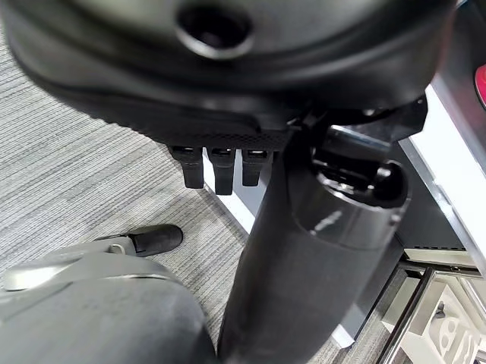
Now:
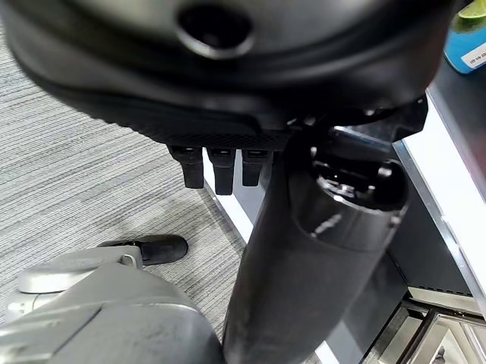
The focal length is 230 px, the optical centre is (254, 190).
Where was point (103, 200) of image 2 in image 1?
[89, 197]
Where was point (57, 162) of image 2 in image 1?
[35, 163]
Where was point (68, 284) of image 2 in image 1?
[51, 276]
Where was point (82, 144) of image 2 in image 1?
[58, 141]
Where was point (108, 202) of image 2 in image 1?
[94, 198]
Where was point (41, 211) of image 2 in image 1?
[27, 214]
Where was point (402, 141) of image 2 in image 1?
hidden
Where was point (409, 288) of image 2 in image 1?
[405, 250]
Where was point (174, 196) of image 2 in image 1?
[162, 185]
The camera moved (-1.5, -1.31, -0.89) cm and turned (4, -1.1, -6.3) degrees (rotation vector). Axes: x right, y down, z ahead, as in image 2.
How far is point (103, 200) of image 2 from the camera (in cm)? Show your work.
Match in image 1: (89, 197)
Lens distortion: small
Without the rotation = (89, 197) rotated by (-4, 1.1, 6.3) degrees = (95, 195)
Disparity in x = 95 - 103 = -8 px, too small to triangulate
Estimated depth: about 58.2 cm
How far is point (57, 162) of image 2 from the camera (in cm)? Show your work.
Match in image 1: (35, 163)
Lens distortion: small
Without the rotation = (35, 163) rotated by (-4, 1.1, 6.3) degrees = (48, 157)
Disparity in x = 48 - 57 = -9 px, too small to triangulate
Estimated depth: about 56.3 cm
